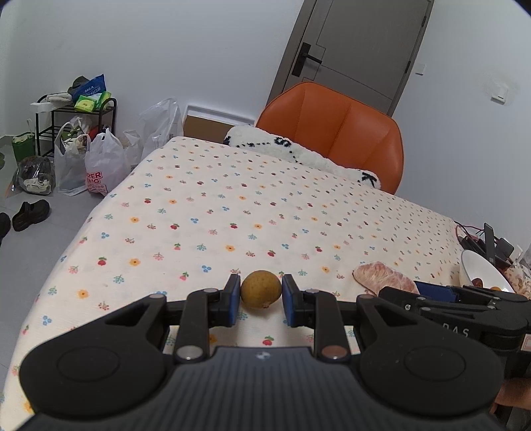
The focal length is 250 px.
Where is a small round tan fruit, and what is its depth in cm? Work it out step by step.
Position in the image: (261, 290)
Opposite edges: (261, 270), (261, 308)
Apparent span = 308 - 270 = 38 px
Actual span ≈ 2.4 cm
Depth = focal length * actual span / apparent span = 250 * 2.4 / 38 = 15.8 cm
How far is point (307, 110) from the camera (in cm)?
73.9
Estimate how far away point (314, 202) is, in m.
0.337
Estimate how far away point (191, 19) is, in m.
1.092
